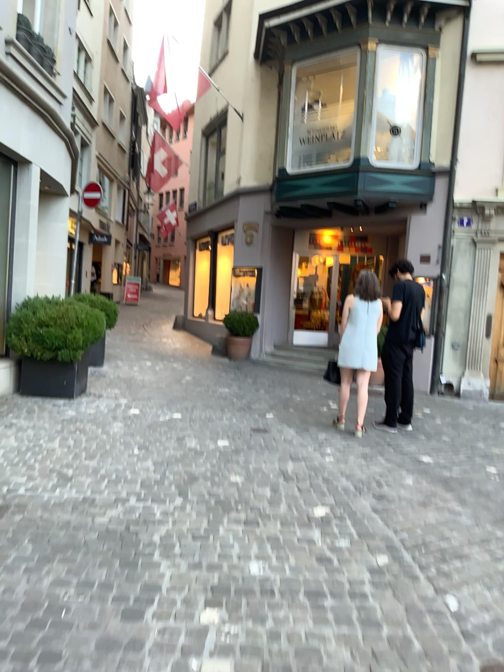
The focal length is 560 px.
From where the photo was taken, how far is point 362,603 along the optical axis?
2.48 meters

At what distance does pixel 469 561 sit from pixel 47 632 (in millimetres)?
2094

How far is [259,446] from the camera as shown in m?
4.86

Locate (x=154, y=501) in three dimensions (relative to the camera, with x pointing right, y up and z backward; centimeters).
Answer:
(-59, -107, -347)

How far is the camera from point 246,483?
3939 mm

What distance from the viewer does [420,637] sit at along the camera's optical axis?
7.37 ft

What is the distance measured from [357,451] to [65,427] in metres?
2.53

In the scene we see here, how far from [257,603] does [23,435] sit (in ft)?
9.25

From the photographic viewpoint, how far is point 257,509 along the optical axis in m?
3.48

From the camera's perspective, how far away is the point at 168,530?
10.1ft

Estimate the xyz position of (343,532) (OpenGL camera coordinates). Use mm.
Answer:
(531, -1169, -3221)

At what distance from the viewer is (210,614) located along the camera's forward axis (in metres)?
2.31

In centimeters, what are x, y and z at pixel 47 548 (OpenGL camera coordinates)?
(-100, -108, -275)

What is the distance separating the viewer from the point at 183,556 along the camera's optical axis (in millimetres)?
2783

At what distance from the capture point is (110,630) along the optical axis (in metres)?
2.15
